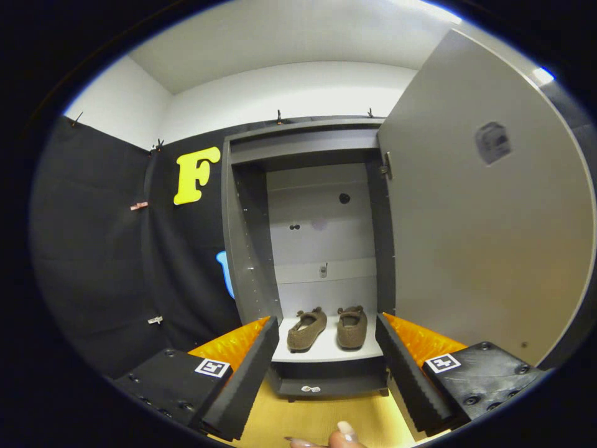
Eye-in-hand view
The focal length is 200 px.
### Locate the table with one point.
No table in this image

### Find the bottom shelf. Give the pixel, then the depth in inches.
[326, 351], 16.5 in

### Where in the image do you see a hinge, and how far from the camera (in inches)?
[385, 167], 14.1 in

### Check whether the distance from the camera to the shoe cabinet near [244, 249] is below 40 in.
Yes

